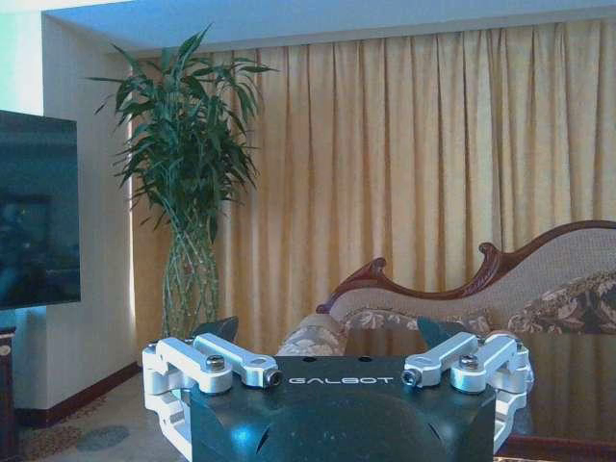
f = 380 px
> Of the spot at pixel (295,108) and the spot at pixel (351,290), which lies nearer to the camera?
(a) the spot at pixel (351,290)
(b) the spot at pixel (295,108)
(a) the spot at pixel (351,290)
> Of the spot at pixel (423,34) and the spot at pixel (64,236), which lies nearer to the camera?
(a) the spot at pixel (423,34)
(b) the spot at pixel (64,236)
(b) the spot at pixel (64,236)
> Of the spot at pixel (197,142) and the spot at pixel (100,150), which lies nearer to the camera?
(a) the spot at pixel (197,142)
(b) the spot at pixel (100,150)
(a) the spot at pixel (197,142)
> From where this photo was taken, how far away is the spot at pixel (435,252)?
(a) 1.6 ft
(b) 8.2 ft
(c) 4.8 ft
(d) 2.8 ft
(b) 8.2 ft
> Give an estimate of the distance between the spot at pixel (64,236) and the spot at pixel (423,34).
(a) 8.1 ft
(b) 12.9 ft
(a) 8.1 ft
